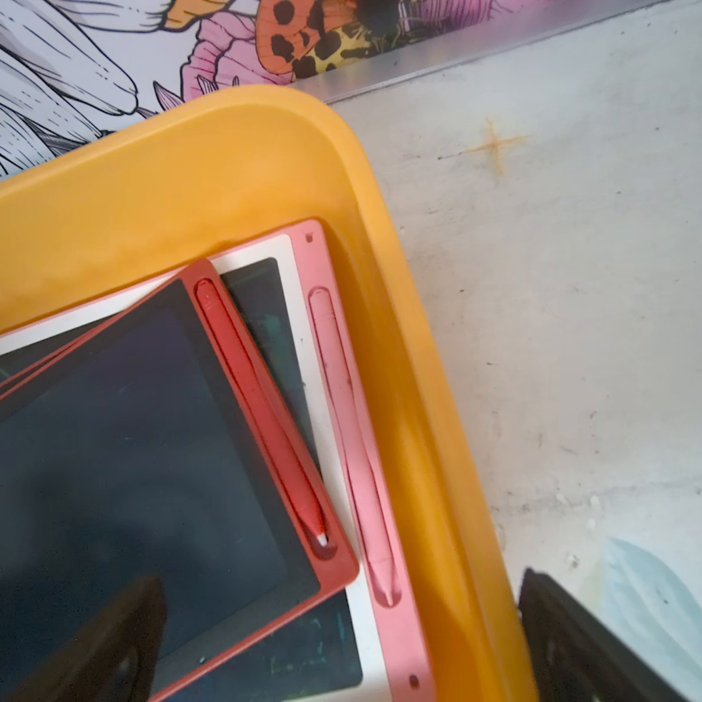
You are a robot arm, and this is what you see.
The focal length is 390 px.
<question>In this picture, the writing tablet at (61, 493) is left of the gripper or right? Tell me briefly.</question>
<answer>Relative to my fingers, the writing tablet at (61, 493) is on my left.</answer>
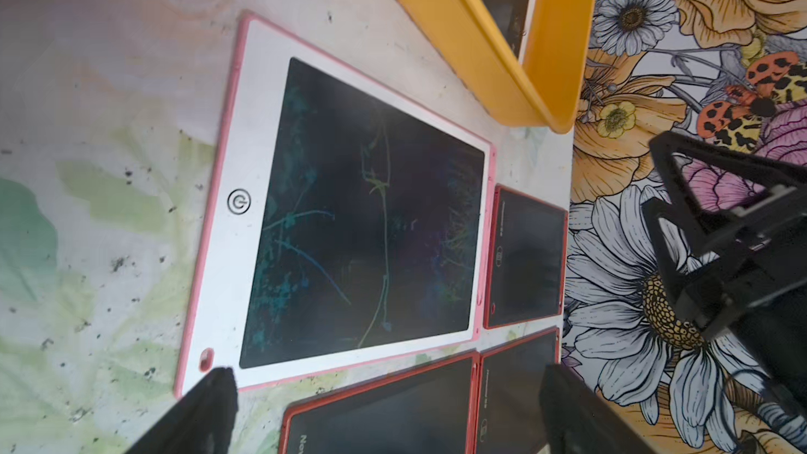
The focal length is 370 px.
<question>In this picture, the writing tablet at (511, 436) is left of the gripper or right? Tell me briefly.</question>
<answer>Relative to my fingers, the writing tablet at (511, 436) is on my right.</answer>
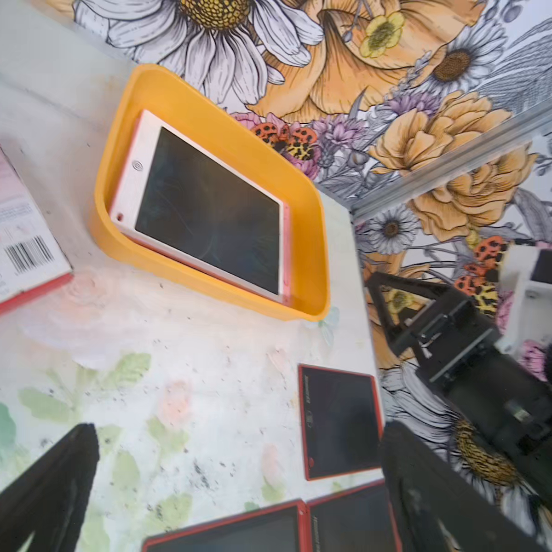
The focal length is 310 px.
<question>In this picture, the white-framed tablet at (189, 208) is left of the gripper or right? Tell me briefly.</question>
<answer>Relative to my fingers, the white-framed tablet at (189, 208) is on my left.</answer>
